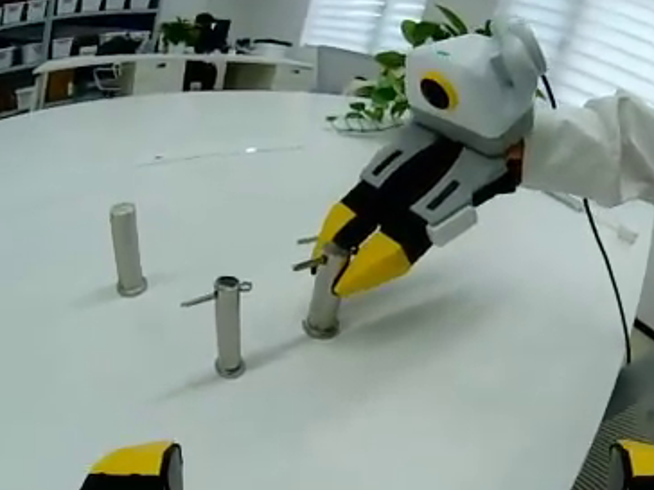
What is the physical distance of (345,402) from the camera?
210 millimetres

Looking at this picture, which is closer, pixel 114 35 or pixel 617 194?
pixel 617 194

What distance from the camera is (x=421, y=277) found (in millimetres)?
347

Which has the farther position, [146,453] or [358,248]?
[358,248]

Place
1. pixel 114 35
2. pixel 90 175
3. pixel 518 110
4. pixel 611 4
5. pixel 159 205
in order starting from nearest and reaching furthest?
pixel 518 110, pixel 159 205, pixel 90 175, pixel 611 4, pixel 114 35

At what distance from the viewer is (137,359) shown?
0.683 ft

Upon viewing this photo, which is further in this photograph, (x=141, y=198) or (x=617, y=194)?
(x=141, y=198)

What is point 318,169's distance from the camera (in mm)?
563

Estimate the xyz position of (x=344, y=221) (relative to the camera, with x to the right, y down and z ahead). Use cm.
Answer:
(1.1, -1.5, 24.9)

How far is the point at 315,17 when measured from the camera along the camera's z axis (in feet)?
11.984

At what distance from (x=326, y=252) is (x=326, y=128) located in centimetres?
64.8

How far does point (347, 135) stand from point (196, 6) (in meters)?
4.841

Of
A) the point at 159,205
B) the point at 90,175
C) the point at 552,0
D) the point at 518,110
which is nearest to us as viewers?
the point at 518,110

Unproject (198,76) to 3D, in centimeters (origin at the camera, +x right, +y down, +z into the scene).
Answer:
(-139.8, -177.9, 358.5)

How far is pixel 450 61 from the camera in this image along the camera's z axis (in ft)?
0.616

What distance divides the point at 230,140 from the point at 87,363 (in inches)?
19.41

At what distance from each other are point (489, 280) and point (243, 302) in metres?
0.246

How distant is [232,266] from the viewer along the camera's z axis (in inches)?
12.23

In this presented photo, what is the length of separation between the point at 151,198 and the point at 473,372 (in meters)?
0.368

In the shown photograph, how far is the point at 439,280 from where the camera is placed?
0.348 m

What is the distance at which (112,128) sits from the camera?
0.627m

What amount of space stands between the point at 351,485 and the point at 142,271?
224mm

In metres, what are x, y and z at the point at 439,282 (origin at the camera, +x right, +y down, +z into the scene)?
(0.105, 0.035, 0.345)
